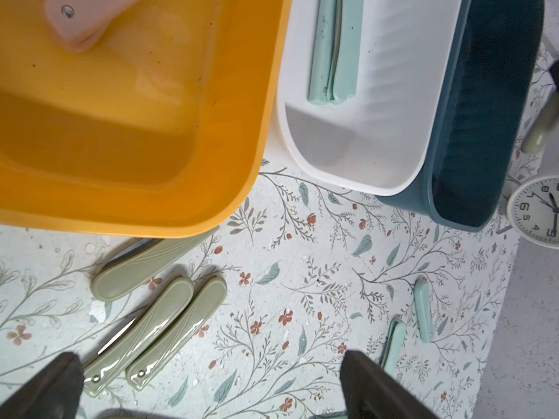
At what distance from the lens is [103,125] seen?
15.7 centimetres

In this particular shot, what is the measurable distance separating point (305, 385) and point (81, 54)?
1.123 ft

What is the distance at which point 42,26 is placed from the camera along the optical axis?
0.426ft

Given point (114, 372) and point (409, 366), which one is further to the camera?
point (409, 366)

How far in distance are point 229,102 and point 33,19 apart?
4.55 inches

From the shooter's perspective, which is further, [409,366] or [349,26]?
[409,366]

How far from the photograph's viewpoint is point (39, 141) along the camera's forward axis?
0.136 meters

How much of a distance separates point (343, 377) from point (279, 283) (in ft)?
0.556

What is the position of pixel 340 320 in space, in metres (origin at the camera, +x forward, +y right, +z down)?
(0.333, 0.062, 0.115)

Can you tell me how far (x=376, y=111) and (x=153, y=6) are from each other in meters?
0.218

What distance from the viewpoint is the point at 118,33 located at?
15.5 cm

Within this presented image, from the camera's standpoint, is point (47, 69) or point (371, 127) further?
point (371, 127)

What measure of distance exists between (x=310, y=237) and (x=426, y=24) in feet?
0.661

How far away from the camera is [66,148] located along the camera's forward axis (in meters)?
0.146

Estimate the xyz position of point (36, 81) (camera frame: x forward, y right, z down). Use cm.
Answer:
(13.1, -13.5, -6.7)

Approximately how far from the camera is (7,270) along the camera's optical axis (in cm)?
13.8

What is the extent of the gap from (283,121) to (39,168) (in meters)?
0.144

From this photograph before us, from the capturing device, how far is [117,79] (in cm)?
15.8

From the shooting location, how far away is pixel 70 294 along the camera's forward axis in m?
0.162

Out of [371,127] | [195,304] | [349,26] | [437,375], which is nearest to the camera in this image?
[195,304]

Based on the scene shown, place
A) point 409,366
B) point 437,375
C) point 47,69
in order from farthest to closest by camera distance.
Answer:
point 437,375
point 409,366
point 47,69

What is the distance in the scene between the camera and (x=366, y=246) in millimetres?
340

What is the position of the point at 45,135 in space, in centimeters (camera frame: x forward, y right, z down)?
(13.8, -13.5, -4.0)
